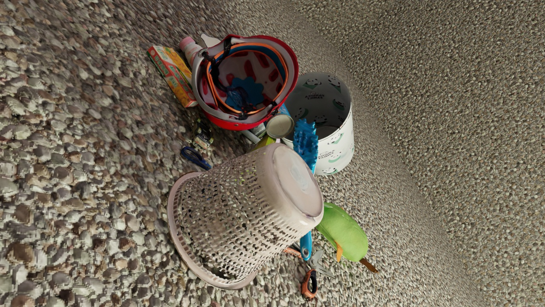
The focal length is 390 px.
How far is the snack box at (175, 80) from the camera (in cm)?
90.6
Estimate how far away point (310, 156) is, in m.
0.871
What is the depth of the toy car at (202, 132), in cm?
83.5
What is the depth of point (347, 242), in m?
1.025
